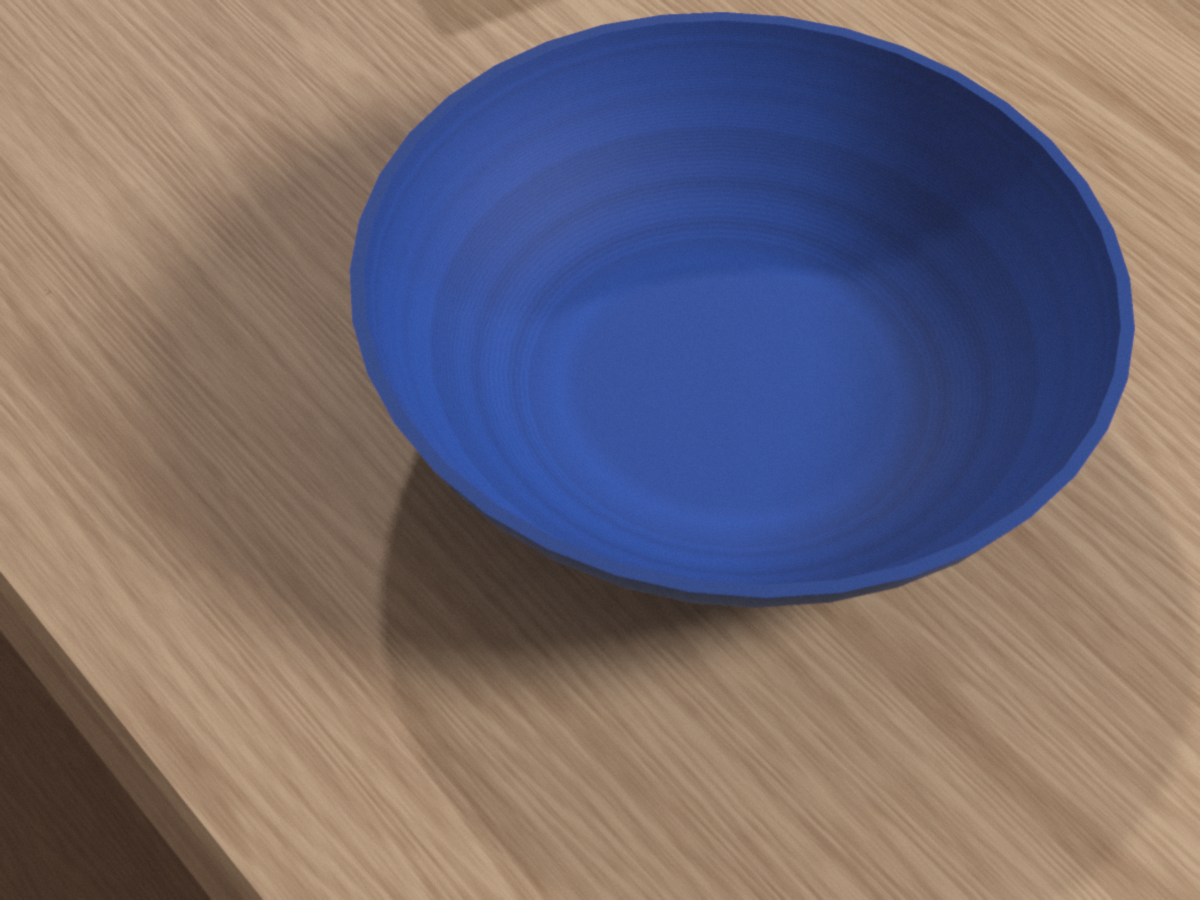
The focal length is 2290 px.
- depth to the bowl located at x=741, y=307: 532 mm.
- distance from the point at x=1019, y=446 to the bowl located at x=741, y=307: 78 mm.
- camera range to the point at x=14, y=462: 502 mm.
